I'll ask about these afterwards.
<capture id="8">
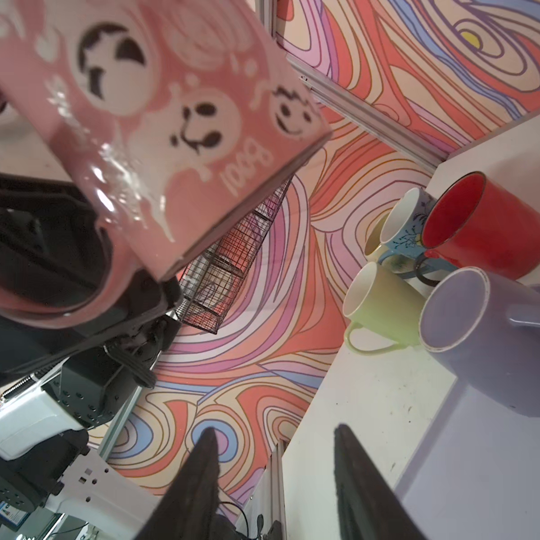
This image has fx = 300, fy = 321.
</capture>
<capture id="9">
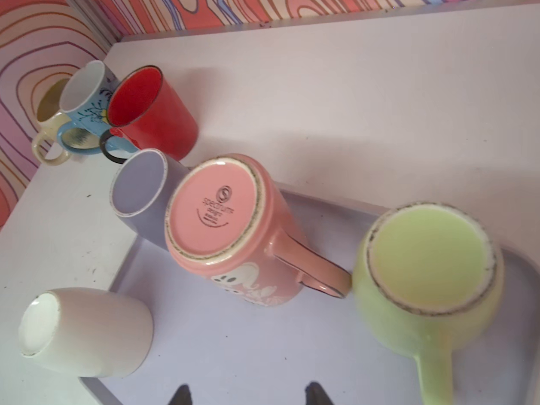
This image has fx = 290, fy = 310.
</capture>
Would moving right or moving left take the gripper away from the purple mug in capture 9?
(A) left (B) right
B

